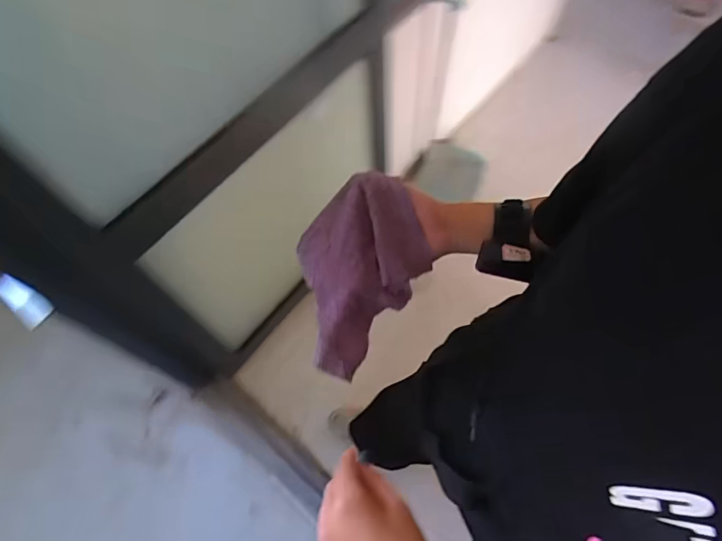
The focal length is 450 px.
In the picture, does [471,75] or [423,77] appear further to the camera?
[471,75]

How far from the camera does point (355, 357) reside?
0.495 meters

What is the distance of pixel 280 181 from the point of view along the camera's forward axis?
3.832 feet

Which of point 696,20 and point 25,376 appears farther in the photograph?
point 696,20

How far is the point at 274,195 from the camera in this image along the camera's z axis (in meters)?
1.196

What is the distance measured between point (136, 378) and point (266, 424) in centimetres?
43.9

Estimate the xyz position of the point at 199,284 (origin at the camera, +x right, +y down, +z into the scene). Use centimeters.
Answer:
(-45.5, 3.9, 125.1)

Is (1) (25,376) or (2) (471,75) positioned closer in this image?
(1) (25,376)

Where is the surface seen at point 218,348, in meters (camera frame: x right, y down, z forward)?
(-0.417, 0.229, 1.305)

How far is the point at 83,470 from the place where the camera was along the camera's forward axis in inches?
52.41

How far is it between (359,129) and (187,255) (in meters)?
0.568

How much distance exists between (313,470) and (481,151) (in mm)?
1360

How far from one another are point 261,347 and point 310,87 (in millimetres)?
844

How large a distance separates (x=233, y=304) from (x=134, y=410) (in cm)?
46.2

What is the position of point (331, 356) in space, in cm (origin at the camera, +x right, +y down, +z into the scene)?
(-3.1, 9.1, 47.3)

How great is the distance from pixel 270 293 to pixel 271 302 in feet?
0.105

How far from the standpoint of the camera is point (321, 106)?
3.350ft

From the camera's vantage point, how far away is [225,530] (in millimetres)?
1326

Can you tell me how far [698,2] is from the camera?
179.0cm

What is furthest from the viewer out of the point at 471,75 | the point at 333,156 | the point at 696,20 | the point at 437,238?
the point at 696,20

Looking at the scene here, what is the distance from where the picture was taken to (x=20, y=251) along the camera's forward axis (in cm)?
67.4

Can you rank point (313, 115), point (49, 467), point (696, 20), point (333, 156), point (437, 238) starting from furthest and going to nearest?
point (696, 20), point (49, 467), point (333, 156), point (313, 115), point (437, 238)

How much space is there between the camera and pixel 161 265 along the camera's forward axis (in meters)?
1.171
